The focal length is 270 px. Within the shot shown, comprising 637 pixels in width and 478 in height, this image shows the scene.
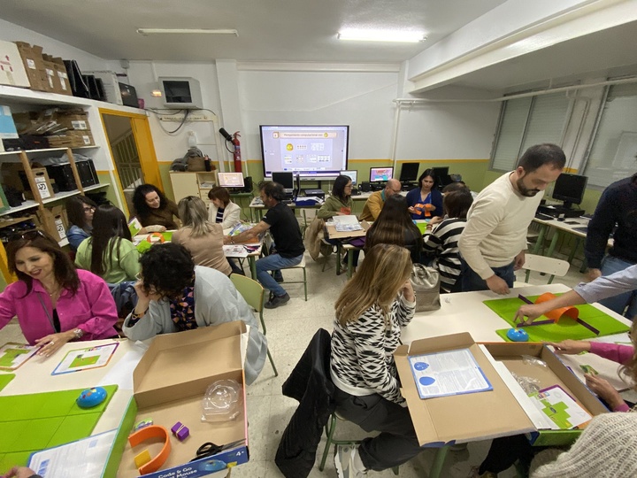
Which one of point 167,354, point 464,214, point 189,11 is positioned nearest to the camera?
point 167,354

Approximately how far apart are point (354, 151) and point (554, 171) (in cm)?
440

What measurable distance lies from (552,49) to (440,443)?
347cm

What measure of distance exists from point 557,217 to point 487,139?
8.82ft

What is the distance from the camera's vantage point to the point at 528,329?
1364 mm

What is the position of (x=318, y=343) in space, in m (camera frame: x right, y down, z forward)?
(0.00, 0.51, 1.30)

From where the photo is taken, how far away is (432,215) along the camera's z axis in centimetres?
361

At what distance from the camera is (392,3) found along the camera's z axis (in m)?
2.63

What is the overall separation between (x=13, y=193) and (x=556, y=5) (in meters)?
5.29

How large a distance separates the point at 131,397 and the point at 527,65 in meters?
4.83

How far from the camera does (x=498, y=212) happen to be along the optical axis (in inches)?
61.5

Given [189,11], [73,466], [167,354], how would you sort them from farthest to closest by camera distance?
[189,11] > [167,354] > [73,466]

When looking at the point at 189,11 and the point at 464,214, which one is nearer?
the point at 464,214

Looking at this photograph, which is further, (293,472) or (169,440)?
(293,472)

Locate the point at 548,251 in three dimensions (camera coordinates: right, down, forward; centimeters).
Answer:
(318, 18, 368)

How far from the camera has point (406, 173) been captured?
5.54 m

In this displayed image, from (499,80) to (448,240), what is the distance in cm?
405

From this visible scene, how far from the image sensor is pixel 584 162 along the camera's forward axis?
12.8ft

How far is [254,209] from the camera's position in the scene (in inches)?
189

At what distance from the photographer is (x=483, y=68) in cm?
315

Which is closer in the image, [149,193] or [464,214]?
[464,214]

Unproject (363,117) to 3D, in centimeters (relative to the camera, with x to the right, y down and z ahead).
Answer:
(90, -245, 535)

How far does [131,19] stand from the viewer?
9.79 ft
